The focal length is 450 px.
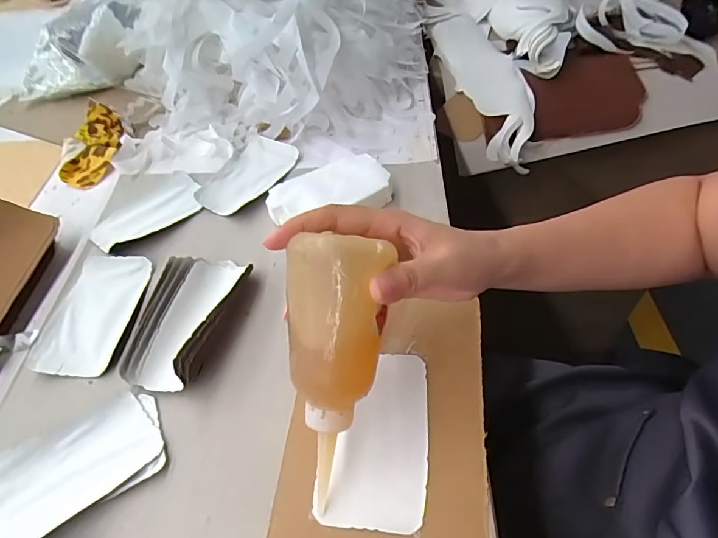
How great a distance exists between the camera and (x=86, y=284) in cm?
40.7

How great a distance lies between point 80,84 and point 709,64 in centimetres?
85.5

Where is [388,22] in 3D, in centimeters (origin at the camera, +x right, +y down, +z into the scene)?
(3.8, -32.0, 58.6)

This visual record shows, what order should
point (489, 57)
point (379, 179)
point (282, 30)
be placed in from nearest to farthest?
point (379, 179) → point (282, 30) → point (489, 57)

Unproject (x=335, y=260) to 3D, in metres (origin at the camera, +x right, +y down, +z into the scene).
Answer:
(-0.013, -0.005, 0.248)

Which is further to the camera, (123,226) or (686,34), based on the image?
(686,34)

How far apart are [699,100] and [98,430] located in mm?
754

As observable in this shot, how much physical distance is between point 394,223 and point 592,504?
10.20 inches

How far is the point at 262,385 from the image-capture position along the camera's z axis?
34.6cm

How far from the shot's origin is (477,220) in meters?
0.71

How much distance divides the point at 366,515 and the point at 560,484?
0.605 ft

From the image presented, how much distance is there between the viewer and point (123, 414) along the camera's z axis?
333 mm

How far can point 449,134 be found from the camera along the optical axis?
648mm

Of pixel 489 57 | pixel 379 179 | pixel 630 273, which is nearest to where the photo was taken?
pixel 630 273

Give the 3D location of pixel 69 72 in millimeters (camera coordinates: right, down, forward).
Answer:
(-390, -265, 609)

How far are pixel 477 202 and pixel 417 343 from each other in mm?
396

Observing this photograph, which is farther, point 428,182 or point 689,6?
point 689,6

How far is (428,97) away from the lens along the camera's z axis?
576 millimetres

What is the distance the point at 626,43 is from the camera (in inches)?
25.15

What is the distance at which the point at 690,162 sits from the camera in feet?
2.06

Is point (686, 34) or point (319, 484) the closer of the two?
point (319, 484)

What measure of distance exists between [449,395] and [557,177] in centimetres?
45.1

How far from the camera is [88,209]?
48.4 cm
